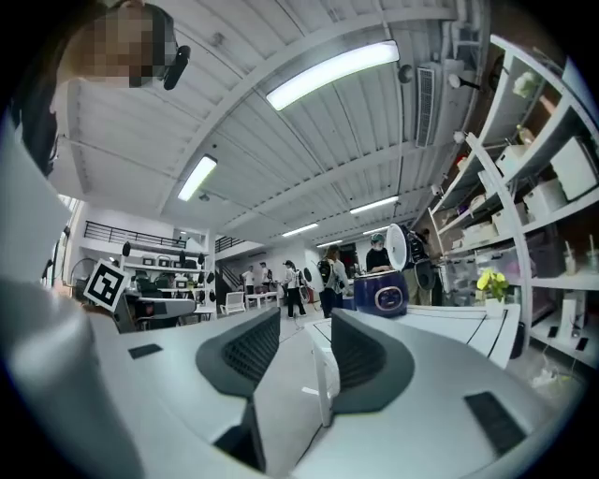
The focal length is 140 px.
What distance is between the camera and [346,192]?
3198mm

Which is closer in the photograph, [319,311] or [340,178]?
[340,178]

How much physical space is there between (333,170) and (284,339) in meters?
3.13

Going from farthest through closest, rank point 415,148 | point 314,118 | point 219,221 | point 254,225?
point 254,225 → point 219,221 → point 415,148 → point 314,118

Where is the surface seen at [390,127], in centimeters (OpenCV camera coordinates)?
(129.2, -165.7, 154.2)

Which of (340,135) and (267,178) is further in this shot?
(267,178)

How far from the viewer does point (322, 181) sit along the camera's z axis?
98.53 inches

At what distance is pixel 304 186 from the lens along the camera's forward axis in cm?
267.2

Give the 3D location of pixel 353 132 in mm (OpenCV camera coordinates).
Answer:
(727, -1554, 1675)

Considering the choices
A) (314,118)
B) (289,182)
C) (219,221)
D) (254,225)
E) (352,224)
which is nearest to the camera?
(314,118)

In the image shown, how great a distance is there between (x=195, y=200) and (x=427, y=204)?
611.2 centimetres

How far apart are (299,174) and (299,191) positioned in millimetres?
351

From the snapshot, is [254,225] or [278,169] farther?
[254,225]

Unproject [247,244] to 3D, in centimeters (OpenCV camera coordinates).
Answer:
(-196.1, 15.5, 482.7)

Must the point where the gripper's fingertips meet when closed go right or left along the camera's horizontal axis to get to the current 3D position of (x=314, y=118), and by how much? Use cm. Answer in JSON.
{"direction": "right", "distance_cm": 16.1}

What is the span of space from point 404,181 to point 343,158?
6.277 feet

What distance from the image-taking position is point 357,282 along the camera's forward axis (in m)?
0.69

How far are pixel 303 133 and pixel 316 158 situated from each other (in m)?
0.53

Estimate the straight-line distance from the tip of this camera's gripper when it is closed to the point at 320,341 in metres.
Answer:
0.53

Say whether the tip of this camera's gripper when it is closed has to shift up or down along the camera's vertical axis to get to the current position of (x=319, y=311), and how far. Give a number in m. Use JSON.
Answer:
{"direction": "down", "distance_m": 2.040}

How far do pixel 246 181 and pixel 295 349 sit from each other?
2950 millimetres

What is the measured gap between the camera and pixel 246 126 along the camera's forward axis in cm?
143.6

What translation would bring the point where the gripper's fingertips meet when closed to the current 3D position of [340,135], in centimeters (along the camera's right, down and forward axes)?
(54.7, -157.2, 161.9)

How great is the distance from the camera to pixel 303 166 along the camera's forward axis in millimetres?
2313

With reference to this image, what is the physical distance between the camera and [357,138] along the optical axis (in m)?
1.78

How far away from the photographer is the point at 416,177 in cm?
266.5

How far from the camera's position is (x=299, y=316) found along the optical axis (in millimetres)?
3552
